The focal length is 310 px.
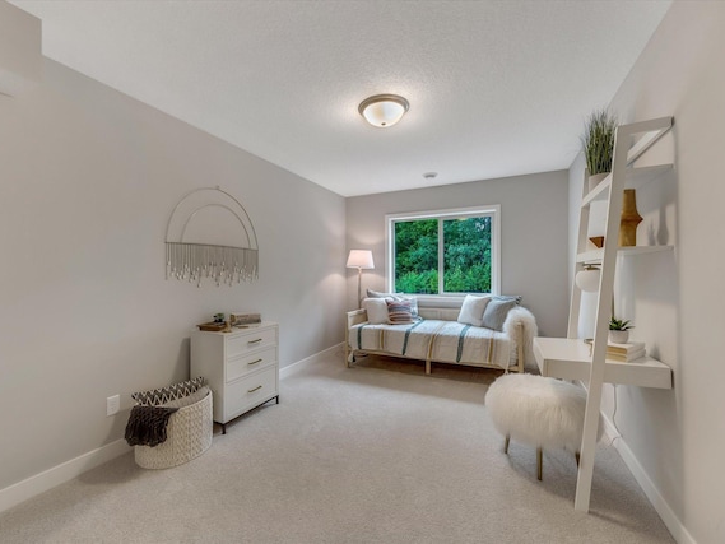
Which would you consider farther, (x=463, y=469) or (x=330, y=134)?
(x=330, y=134)

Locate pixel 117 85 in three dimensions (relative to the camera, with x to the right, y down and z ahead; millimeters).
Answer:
(-1595, -1209, 1968)

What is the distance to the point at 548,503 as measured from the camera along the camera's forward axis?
1624 millimetres

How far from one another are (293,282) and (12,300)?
2.36m

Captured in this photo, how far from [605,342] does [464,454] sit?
112 centimetres

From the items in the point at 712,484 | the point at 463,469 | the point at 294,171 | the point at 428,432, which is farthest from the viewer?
the point at 294,171

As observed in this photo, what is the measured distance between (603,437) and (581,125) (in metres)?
2.39

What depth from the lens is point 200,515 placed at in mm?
1499

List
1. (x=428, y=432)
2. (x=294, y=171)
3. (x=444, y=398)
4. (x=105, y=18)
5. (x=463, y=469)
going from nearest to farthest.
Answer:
(x=105, y=18) → (x=463, y=469) → (x=428, y=432) → (x=444, y=398) → (x=294, y=171)

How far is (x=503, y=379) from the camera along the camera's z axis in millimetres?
2095

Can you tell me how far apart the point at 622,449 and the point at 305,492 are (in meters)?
1.96

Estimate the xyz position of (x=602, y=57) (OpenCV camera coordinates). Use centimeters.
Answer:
(135, -121, 183)

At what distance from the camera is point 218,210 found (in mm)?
2735

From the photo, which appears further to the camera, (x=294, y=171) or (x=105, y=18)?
(x=294, y=171)

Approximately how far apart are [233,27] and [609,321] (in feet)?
7.68

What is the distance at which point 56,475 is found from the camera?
1689 mm

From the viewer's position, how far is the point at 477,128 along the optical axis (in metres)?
2.66

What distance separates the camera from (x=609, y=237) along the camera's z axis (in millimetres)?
1555

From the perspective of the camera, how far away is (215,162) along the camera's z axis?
271cm

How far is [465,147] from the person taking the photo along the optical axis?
3.07m

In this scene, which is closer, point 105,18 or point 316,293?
point 105,18

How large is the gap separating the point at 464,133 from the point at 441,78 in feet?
2.90

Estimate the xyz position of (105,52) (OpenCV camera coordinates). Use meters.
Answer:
(-1.43, -1.21, 1.67)
